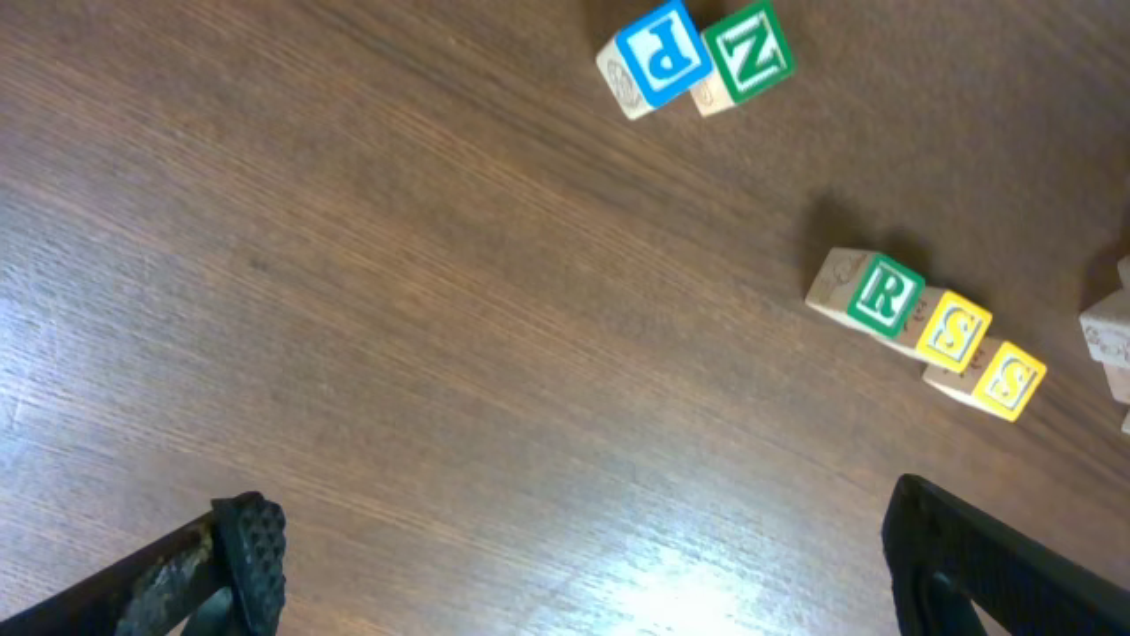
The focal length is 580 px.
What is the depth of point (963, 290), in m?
0.290
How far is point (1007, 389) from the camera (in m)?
0.269
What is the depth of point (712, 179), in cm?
25.6
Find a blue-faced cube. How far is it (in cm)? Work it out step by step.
Position in the image: (654, 60)
Edges: (611, 87), (696, 34)
Apparent size = √((696 − 611)² + (87 − 34)²) = 100 px
Physical size ≈ 3.8 cm
Depth = focal length × physical size / apparent size = 580 × 3.8 / 100 = 22.0 cm
